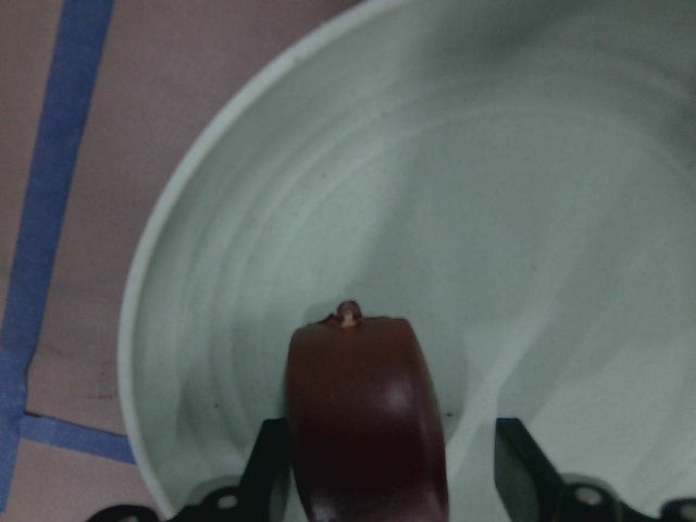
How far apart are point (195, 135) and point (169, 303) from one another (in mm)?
42

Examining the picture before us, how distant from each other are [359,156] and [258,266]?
0.04 metres

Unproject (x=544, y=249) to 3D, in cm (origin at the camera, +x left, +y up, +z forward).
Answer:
(-5.2, 0.3, 13.7)

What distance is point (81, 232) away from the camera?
13.1 cm

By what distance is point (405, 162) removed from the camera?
0.413 ft

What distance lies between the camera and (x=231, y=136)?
100 mm

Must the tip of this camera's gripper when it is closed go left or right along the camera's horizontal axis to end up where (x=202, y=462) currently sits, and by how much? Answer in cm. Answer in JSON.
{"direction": "left", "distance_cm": 5.4}

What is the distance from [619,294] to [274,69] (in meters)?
0.11

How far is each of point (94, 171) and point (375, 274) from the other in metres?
0.08

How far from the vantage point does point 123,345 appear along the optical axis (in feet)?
0.38

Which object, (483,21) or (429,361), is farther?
(429,361)

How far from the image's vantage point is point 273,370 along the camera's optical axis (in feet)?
0.48

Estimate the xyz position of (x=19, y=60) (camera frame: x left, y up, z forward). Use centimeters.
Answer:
(7.7, 4.6, 11.5)

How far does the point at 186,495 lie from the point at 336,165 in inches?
3.85

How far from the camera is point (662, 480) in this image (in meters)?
0.17

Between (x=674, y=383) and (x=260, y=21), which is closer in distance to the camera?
(x=260, y=21)

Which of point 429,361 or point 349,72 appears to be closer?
point 349,72

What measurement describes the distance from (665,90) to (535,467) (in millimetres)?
95

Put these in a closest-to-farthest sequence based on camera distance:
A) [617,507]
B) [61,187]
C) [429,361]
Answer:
[617,507] → [61,187] → [429,361]

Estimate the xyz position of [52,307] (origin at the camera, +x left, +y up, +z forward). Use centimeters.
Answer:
(8.3, -1.3, 13.8)

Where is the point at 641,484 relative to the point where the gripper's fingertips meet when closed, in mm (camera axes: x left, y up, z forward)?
(-84, -17, 7)

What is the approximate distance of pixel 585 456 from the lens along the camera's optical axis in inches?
6.49

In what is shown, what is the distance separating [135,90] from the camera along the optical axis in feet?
0.39

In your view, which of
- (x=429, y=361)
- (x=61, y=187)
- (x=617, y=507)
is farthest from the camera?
(x=429, y=361)

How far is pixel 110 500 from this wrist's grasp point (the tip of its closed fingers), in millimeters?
94

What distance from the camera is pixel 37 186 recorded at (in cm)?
12.6

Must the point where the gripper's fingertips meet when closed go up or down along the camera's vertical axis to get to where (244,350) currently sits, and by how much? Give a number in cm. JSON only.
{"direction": "up", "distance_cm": 3.3}
